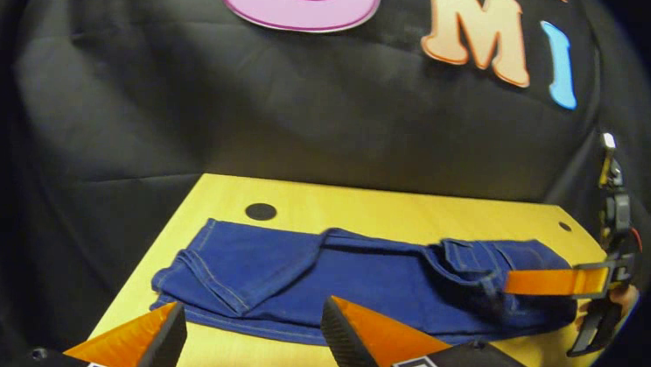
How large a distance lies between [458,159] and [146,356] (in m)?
0.63

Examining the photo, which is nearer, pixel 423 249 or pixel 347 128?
pixel 423 249

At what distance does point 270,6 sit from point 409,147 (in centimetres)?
39.3

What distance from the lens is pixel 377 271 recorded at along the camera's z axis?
1.148 feet

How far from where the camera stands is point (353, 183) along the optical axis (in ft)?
1.95

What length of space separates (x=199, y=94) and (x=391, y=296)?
0.48 meters

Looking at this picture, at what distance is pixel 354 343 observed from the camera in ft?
0.32

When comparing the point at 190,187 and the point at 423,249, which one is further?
the point at 190,187

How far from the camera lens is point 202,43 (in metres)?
0.40

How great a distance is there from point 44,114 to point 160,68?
293 mm

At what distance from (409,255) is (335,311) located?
0.946 ft

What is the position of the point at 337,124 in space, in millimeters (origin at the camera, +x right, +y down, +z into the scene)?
(26, -123, 516)

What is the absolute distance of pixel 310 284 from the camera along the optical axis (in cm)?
31.3

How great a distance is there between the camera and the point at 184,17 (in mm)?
360

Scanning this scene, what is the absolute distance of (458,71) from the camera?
47.5 cm

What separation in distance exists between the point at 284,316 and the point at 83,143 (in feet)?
1.75

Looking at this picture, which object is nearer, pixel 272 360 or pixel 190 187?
pixel 272 360

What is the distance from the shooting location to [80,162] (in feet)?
1.37

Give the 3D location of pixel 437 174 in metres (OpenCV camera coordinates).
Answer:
(0.254, -0.022, 0.591)

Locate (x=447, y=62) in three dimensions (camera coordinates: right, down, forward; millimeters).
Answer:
(254, -257, 464)

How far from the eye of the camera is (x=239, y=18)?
1.260ft
